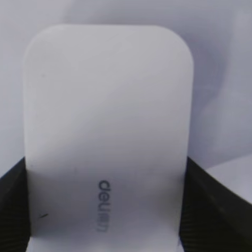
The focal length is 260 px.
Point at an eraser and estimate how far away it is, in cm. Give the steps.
Position in the image: (108, 130)
Edges: (24, 138), (187, 138)
Size in the image = 187 - 24 = 163 px
Physical size ~ 6.0 cm
Depth = focal length * physical size / size in the image = 260 * 6.0 / 163 = 9.6 cm
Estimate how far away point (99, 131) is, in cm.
9.5
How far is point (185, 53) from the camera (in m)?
0.090
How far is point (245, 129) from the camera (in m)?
0.130
